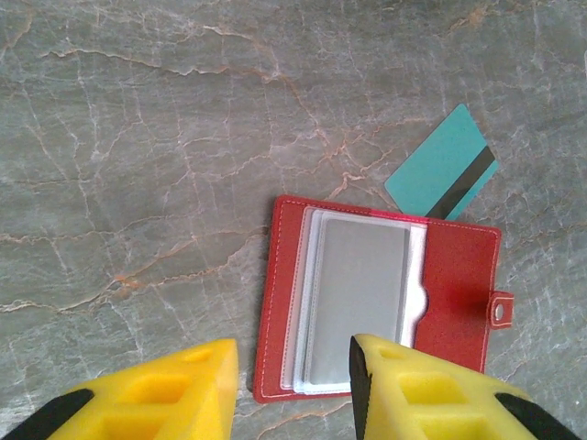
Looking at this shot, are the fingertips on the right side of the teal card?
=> no
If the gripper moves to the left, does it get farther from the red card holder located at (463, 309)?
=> yes
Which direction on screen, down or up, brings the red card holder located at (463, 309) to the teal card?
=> up
